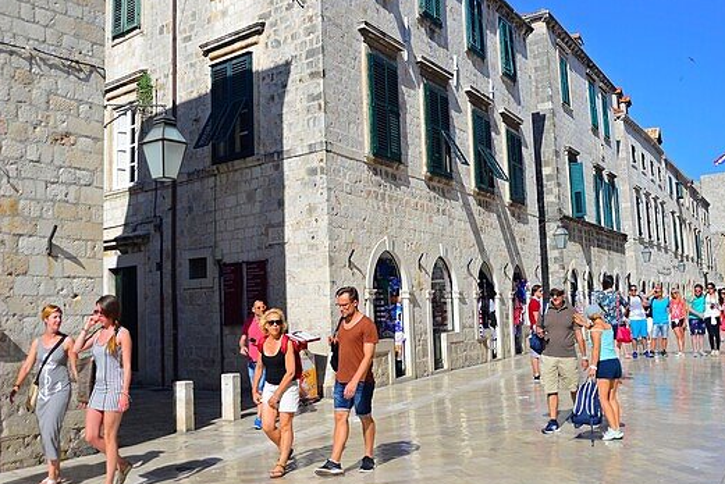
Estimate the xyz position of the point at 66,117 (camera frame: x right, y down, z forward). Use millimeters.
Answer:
(-3562, -1502, 9132)

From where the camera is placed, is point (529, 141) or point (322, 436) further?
point (529, 141)

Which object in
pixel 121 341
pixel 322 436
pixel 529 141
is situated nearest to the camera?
pixel 121 341

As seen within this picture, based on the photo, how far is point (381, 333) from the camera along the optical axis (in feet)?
54.8

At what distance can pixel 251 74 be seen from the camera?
54.0ft

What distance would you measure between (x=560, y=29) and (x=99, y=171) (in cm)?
2221

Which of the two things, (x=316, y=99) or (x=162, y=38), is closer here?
(x=316, y=99)

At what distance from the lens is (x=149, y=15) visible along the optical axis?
18575 millimetres

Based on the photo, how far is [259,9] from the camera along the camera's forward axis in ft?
53.7

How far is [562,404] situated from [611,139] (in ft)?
82.4

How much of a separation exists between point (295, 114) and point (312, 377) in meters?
5.22

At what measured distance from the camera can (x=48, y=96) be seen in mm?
8922

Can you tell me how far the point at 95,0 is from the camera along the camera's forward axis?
9533 millimetres

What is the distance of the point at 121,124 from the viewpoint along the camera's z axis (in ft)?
60.9

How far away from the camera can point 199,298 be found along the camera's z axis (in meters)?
16.8

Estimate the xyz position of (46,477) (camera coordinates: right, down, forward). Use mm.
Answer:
(-3166, 2339, 7845)

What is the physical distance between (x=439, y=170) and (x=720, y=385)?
794cm

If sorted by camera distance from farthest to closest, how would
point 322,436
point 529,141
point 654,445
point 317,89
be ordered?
1. point 529,141
2. point 317,89
3. point 322,436
4. point 654,445

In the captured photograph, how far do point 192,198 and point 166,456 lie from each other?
893 centimetres

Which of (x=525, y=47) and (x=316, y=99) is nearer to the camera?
(x=316, y=99)

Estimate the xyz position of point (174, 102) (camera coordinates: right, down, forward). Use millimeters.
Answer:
(-4396, -3279, 17829)

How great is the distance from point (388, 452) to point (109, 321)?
346cm

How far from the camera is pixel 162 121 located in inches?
416
